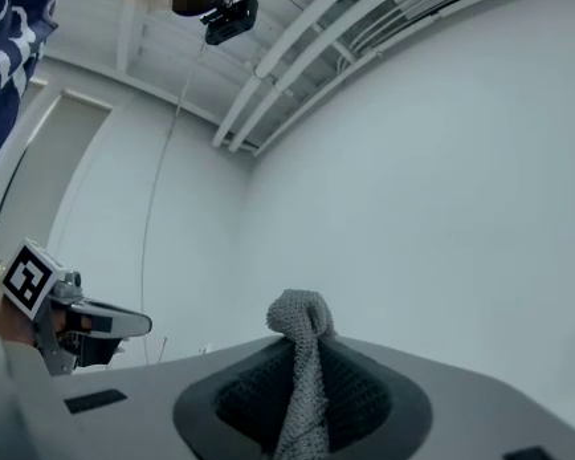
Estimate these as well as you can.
Could you estimate how far the cloth near (x=300, y=394) is from the camera, in meters? Answer: About 0.08 m from the camera.
Could you estimate how far the spot at pixel (x=209, y=215) is from the camera, in meters? Answer: About 2.02 m from the camera.
Could you estimate how far the spot at pixel (x=233, y=263) is from the camera, in meters? Answer: About 1.98 m from the camera.
